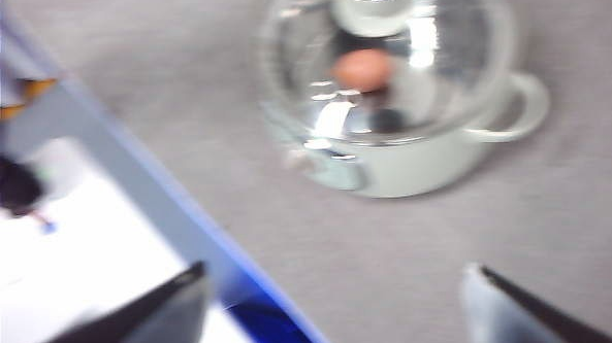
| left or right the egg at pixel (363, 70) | Right |
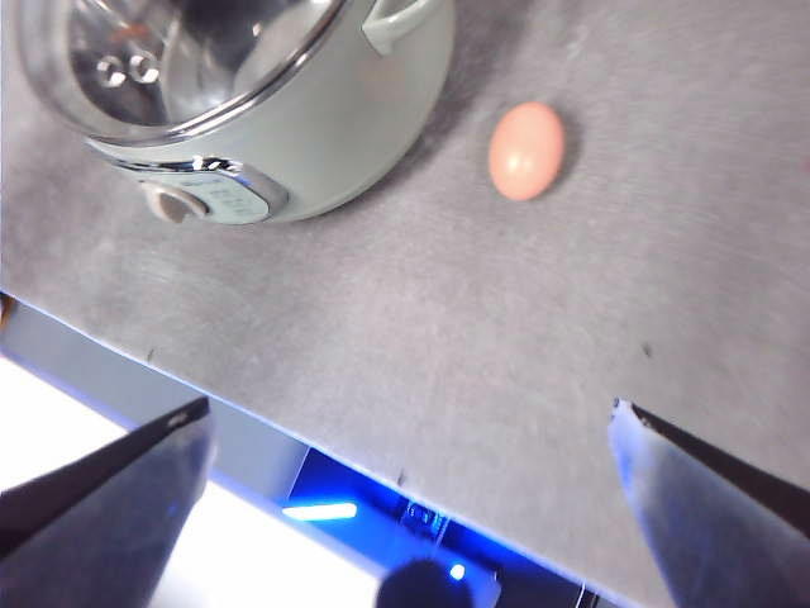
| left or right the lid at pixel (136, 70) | Left |
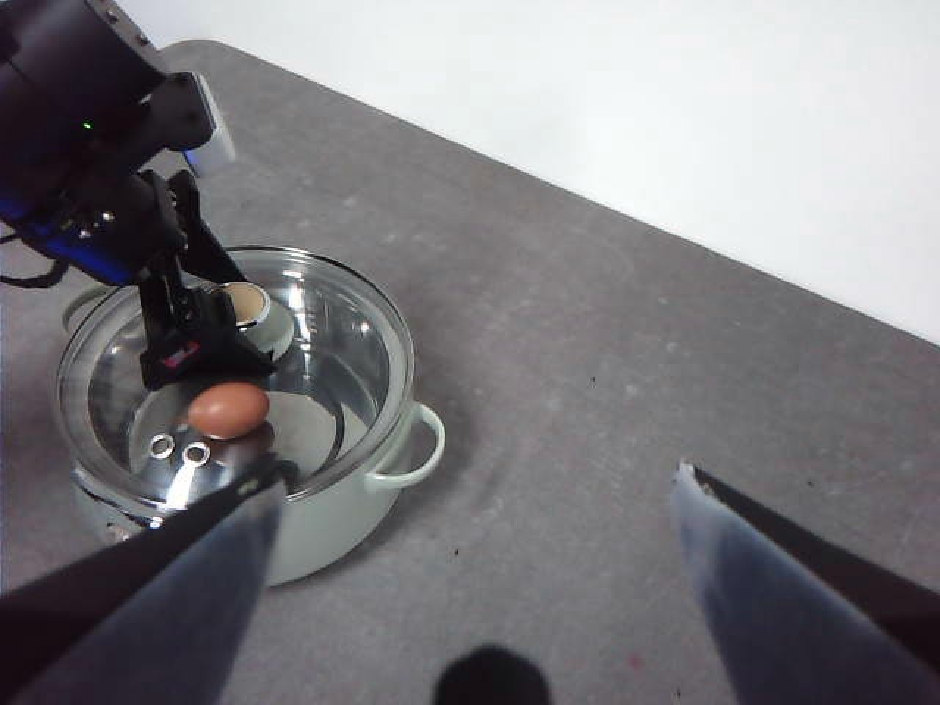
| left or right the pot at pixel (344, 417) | Left |
